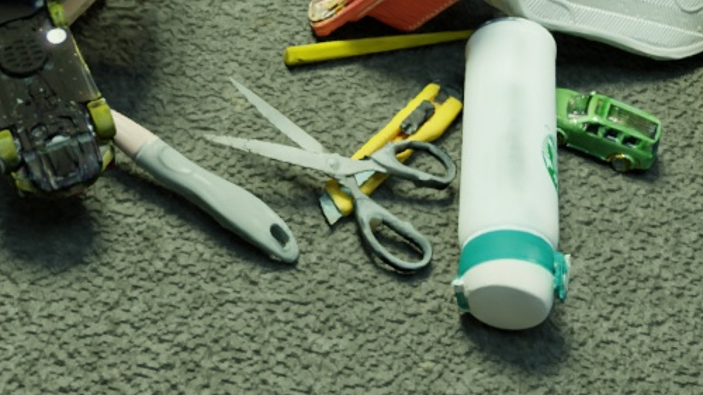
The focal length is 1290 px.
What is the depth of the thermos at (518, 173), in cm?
86.3
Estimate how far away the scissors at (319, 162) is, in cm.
83.9
